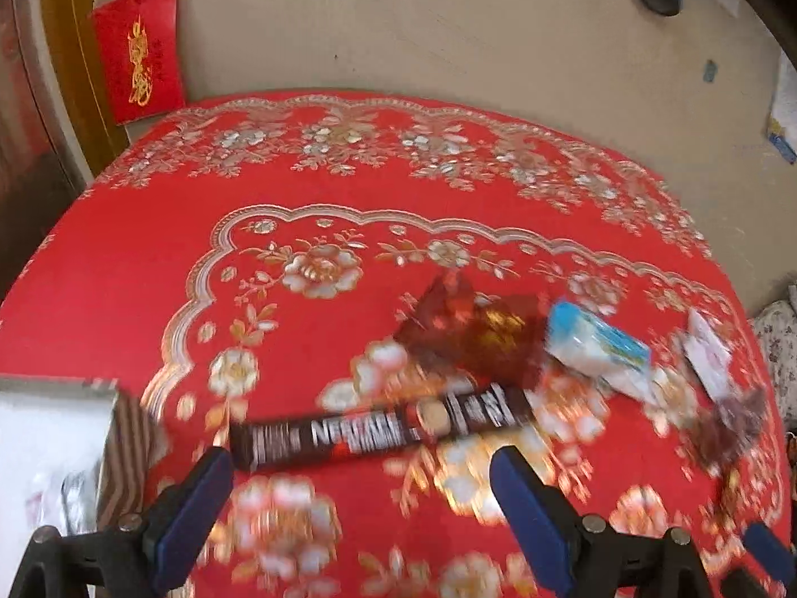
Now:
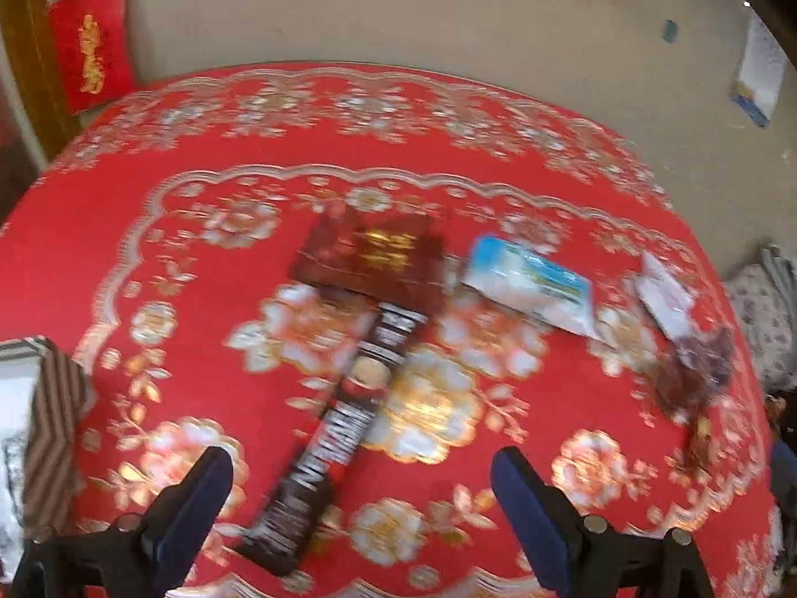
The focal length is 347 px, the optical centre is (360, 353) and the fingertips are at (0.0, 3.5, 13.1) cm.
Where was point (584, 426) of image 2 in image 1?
[636, 483]
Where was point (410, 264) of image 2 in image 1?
[517, 345]
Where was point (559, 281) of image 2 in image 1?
[626, 350]
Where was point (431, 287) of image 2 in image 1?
[528, 365]
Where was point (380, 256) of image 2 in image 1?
[494, 338]
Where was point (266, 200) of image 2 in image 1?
[345, 246]
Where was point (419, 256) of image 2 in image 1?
[526, 339]
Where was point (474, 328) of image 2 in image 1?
[550, 393]
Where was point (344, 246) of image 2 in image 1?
[461, 322]
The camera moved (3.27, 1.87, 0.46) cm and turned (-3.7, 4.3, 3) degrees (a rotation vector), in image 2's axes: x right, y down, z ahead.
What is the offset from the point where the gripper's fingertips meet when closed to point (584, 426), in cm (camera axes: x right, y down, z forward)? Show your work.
Match in image 1: (636, 483)
Lens distortion: too large to triangulate
Estimated depth ≈ 15.5 cm
Right of the camera ≈ 12.0 cm
Down from the camera ≈ 3.9 cm
Offset = (right, down, depth) − fingertips = (12.0, 3.9, 15.5) − (0.0, 3.5, 13.1) = (12.0, 0.4, 2.4) cm
If I closed now, would that point be between the fingertips? no
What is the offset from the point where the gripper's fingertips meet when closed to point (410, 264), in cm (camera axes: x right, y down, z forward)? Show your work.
Match in image 1: (517, 345)
Lens distortion: too large to triangulate
Estimated depth ≈ 15.2 cm
Right of the camera = (x − centre x) × depth / focal length = (410 − 360) × 15.2 / 347 = 2.2 cm
Down from the camera = (y − centre y) × depth / focal length = (264 − 353) × 15.2 / 347 = -3.9 cm
Offset = (right, down, depth) − fingertips = (2.2, -3.9, 15.2) − (0.0, 3.5, 13.1) = (2.2, -7.4, 2.1) cm
If I closed now, would that point be between the fingertips? no
